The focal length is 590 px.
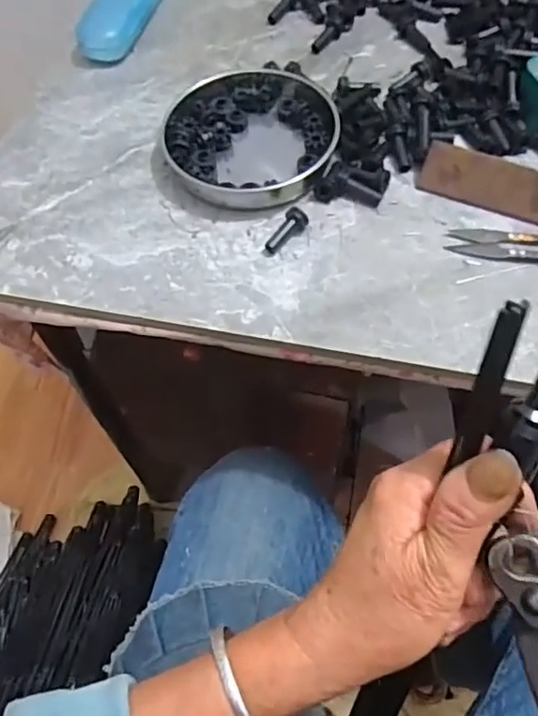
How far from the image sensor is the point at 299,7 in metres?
0.61

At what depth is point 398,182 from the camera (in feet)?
1.56

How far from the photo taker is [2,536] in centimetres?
108.6

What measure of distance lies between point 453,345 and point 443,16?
38.2cm

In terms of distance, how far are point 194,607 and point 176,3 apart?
0.60 m

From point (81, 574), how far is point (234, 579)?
1.776 feet

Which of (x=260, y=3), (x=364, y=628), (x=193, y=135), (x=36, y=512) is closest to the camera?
(x=364, y=628)

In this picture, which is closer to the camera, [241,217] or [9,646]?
[241,217]

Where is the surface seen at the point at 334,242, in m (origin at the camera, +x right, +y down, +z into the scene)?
(0.050, -0.087, 0.447)

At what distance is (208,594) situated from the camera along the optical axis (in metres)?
0.45

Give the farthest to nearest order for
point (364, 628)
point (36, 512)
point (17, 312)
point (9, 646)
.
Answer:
point (36, 512), point (9, 646), point (17, 312), point (364, 628)

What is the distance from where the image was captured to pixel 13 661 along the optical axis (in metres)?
0.85

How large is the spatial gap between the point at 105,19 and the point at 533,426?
1.843ft

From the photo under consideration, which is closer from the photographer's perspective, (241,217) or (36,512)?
(241,217)

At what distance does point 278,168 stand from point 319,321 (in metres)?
0.16

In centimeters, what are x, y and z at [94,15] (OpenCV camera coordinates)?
(-16.9, -33.1, 57.4)

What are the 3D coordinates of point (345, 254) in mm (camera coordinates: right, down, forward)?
(57, -77, 442)

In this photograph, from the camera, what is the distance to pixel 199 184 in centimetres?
46.8

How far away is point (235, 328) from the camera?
40.9 cm

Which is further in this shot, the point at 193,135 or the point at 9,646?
the point at 9,646

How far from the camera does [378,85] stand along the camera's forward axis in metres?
0.53

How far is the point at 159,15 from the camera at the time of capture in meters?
0.62

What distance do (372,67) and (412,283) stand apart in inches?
10.01
